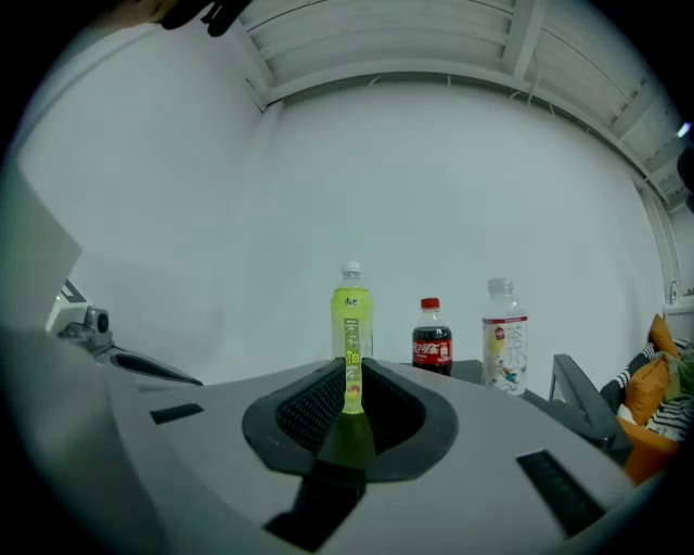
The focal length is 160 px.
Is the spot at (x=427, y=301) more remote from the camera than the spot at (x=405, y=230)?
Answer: Nope.
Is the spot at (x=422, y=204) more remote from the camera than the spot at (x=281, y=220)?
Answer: Nope.
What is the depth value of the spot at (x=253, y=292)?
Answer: 0.625m.
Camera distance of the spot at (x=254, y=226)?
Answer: 0.691m.
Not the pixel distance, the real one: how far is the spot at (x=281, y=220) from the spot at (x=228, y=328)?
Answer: 0.541m.
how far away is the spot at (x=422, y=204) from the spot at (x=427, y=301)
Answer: 0.460m.
